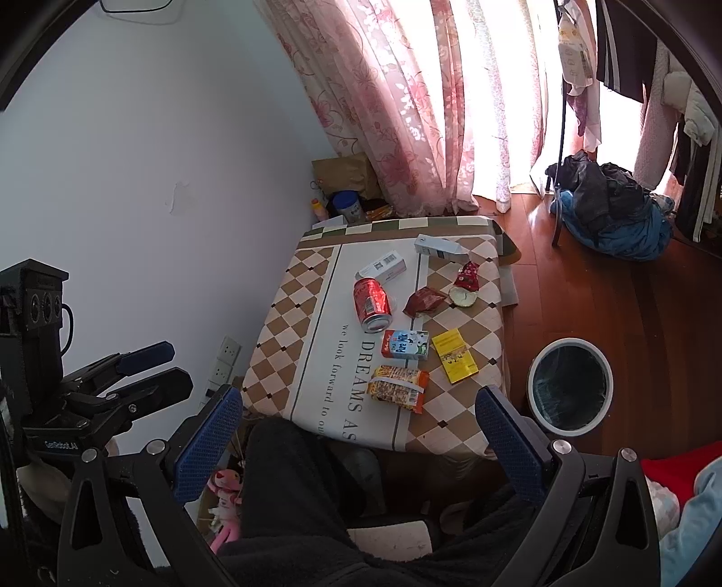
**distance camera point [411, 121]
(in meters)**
0.894

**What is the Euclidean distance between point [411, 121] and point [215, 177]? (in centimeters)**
76.0

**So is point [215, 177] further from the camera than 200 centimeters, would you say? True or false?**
False.

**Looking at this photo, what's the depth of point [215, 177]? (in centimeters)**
81.2

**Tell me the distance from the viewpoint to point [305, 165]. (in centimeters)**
128.3

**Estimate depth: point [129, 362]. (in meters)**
0.172

